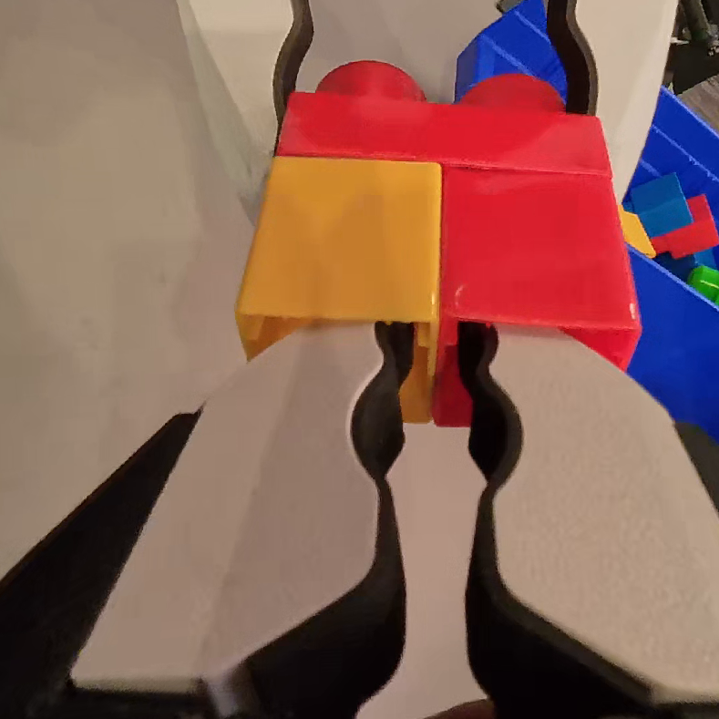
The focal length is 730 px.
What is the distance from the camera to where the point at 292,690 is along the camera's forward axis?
0.07 metres

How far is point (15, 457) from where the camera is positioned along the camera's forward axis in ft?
0.86

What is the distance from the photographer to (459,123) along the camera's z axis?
139 mm

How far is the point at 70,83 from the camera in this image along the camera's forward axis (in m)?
0.34

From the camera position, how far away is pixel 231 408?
0.10 metres

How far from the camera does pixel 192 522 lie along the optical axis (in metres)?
0.08
